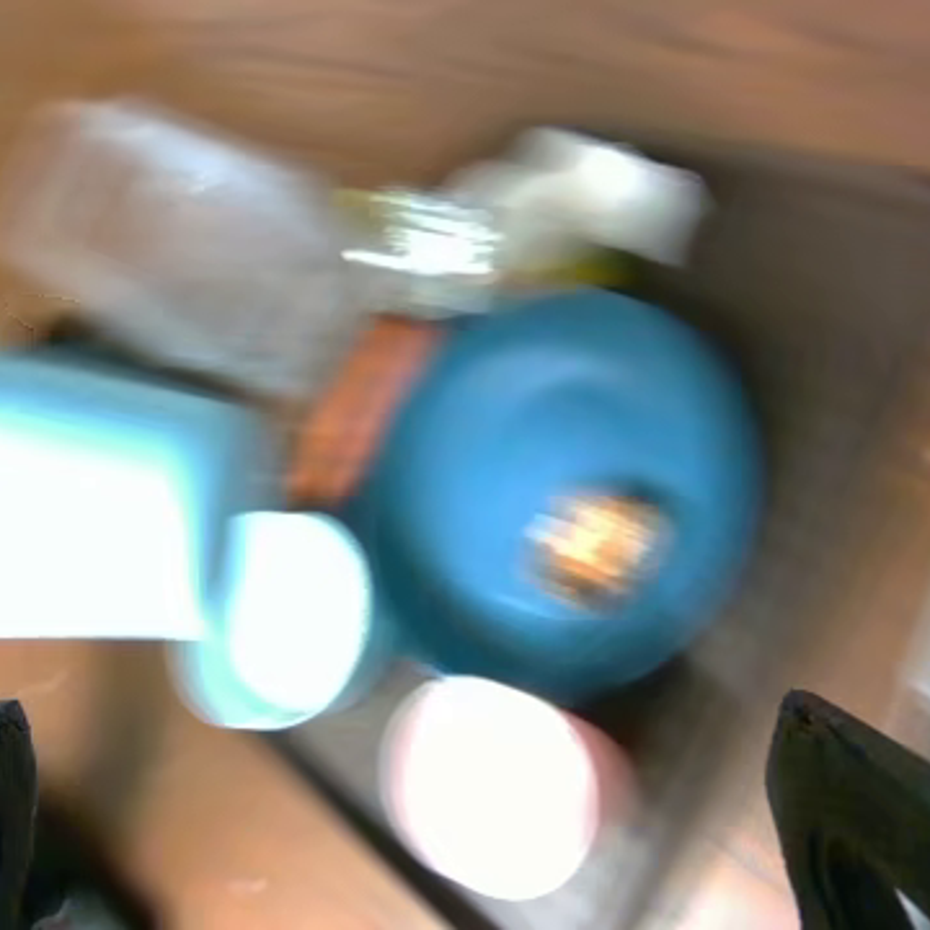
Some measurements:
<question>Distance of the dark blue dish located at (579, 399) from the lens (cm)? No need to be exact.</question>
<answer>45</answer>
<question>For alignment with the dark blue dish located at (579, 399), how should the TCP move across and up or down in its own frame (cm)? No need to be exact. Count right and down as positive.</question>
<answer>(9, 9)</answer>
